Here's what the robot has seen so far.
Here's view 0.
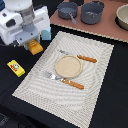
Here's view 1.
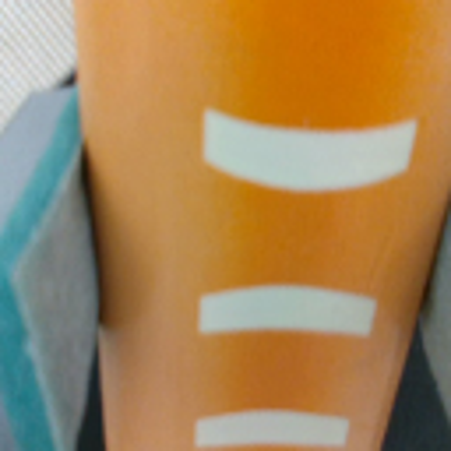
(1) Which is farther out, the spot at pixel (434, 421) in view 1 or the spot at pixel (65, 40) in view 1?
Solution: spot at pixel (434, 421) in view 1
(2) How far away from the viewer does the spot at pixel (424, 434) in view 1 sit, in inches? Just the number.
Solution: 7
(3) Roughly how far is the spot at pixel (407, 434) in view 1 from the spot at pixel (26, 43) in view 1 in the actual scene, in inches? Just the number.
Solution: 7
